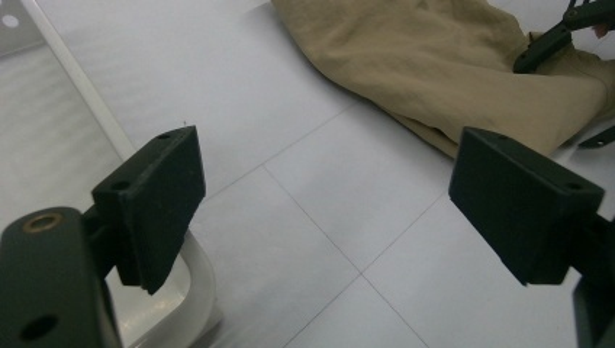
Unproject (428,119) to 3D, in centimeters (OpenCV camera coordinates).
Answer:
(8.2, -3.7, 21.2)

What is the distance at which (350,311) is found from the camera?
0.544 feet

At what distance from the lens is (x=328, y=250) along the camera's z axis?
18.2 cm

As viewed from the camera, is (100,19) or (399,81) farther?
(100,19)

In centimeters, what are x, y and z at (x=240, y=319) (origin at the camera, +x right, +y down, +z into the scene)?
(-3.4, 7.4, 15.9)

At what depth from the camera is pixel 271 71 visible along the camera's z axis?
25.3 cm

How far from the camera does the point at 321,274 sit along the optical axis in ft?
0.57

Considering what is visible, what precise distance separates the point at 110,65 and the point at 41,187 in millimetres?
109

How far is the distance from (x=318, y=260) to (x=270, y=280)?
0.03 meters

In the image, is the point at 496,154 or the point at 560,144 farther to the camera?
the point at 560,144

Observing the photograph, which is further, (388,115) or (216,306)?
(388,115)

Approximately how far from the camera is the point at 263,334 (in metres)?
0.16

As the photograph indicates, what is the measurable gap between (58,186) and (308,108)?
0.550 feet

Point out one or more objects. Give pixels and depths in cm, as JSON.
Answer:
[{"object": "garment", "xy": [448, 65], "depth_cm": 23.2}]

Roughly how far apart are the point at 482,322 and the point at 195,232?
166 millimetres

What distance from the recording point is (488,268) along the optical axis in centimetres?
18.3

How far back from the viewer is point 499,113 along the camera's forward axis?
0.21m

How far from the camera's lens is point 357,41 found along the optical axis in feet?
0.83
